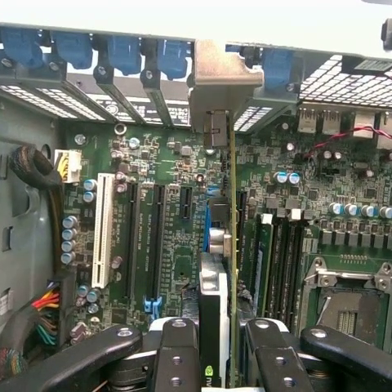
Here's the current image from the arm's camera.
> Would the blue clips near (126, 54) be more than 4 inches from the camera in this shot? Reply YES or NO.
YES
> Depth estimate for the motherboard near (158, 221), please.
9.8 inches
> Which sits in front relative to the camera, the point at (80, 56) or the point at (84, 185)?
the point at (80, 56)
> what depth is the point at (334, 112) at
9.0 inches
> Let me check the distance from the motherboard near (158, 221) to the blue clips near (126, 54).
5.7 inches
